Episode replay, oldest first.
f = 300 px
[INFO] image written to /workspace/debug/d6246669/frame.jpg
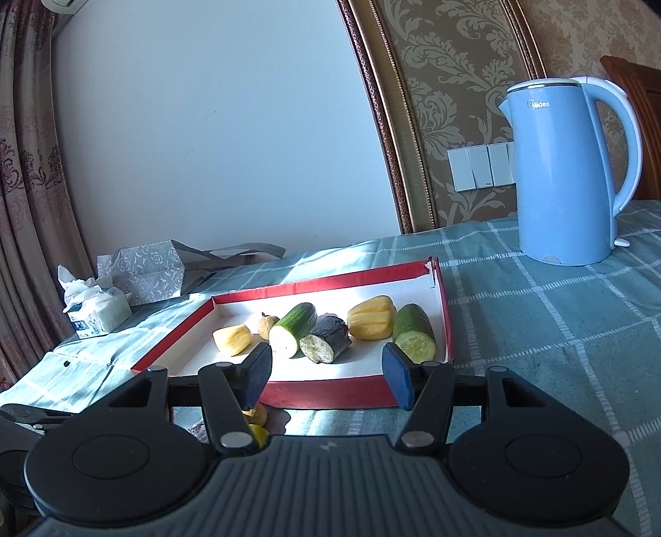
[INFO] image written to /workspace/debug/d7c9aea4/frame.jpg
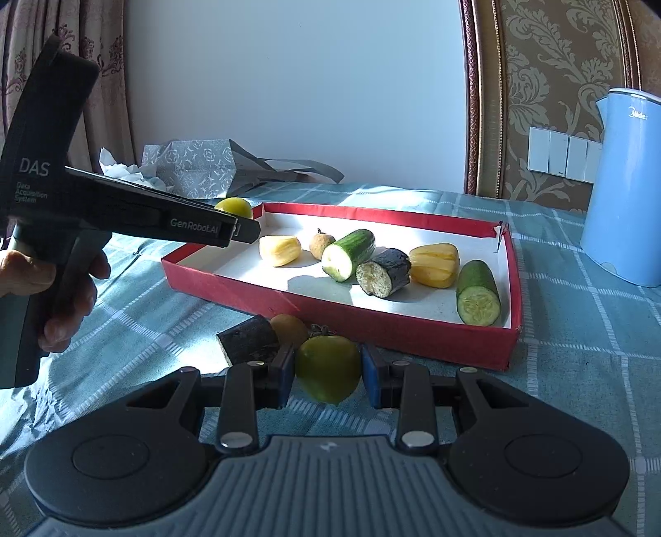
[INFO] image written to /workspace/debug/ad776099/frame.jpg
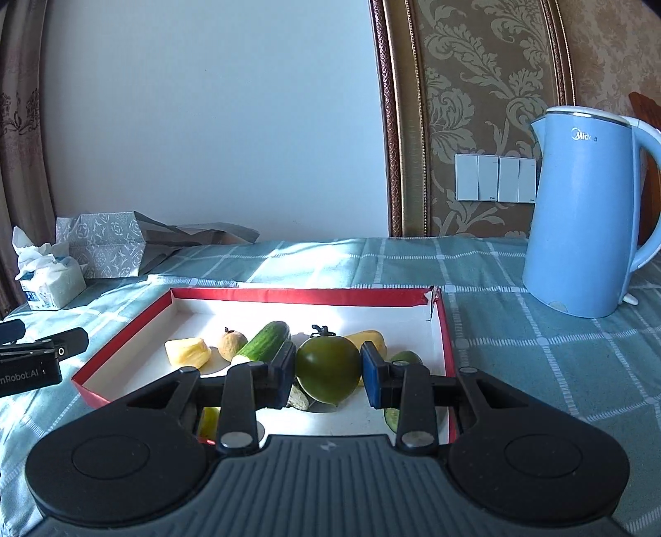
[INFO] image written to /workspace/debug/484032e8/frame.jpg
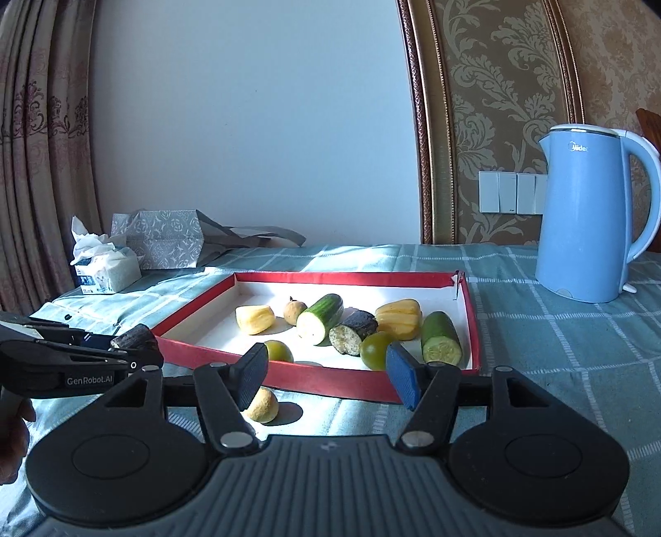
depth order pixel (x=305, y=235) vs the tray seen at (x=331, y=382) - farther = pixel (x=305, y=235)
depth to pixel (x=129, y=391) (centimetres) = 7.0
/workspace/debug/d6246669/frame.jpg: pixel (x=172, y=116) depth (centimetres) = 75.6
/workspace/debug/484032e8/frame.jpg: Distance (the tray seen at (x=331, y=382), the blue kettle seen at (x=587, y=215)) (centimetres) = 36.8
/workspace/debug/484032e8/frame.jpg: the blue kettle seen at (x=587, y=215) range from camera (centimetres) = 28.4
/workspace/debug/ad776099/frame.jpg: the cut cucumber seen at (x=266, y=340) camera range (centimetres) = 25.0
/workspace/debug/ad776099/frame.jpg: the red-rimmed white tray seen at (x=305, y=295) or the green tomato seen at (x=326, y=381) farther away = red-rimmed white tray
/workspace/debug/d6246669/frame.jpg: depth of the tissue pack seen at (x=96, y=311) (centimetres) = 48.5
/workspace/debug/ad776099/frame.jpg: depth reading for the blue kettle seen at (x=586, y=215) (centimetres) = 23.8
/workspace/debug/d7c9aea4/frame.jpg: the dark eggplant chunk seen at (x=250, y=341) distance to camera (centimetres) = 18.2
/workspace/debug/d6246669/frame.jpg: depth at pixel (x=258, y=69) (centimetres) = 64.9
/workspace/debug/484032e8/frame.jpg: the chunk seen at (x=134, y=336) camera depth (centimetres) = 21.3
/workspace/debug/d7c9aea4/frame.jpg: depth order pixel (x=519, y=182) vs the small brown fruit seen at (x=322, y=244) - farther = pixel (x=519, y=182)
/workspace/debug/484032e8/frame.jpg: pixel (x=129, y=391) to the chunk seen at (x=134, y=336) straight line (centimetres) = 17.5
